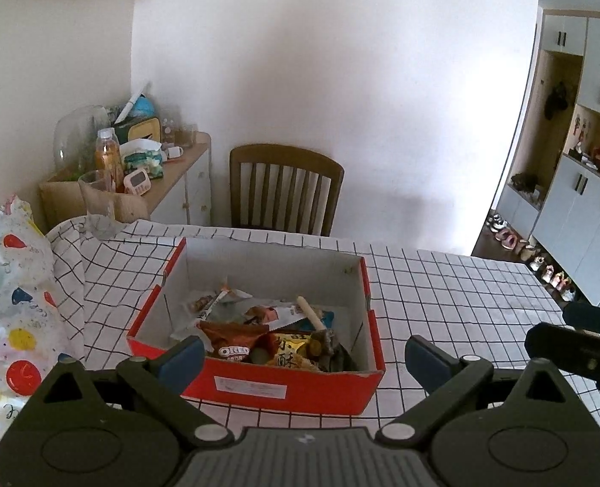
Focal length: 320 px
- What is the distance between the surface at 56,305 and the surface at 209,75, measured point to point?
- The distance is about 95.7 cm.
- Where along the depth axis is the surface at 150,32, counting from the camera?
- The camera is 91.1 cm from the surface at 150,32.
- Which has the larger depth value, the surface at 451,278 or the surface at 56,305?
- That would be the surface at 451,278.
